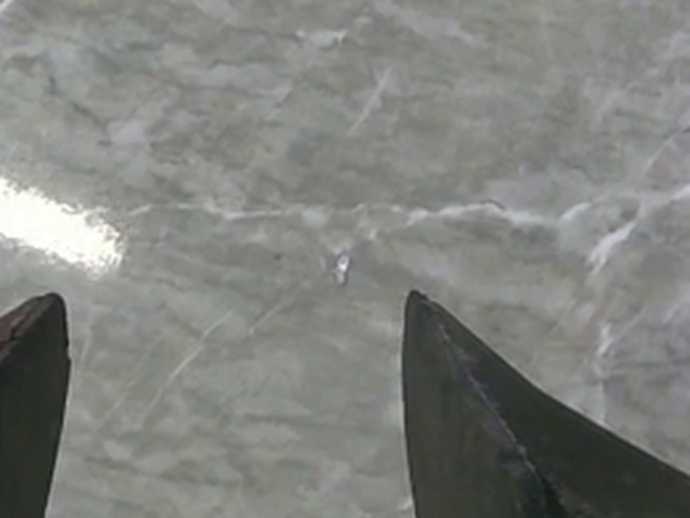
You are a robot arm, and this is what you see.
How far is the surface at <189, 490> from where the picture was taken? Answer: 33.9cm
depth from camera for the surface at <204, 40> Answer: 36.9cm
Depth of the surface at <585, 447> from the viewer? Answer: 9.4cm
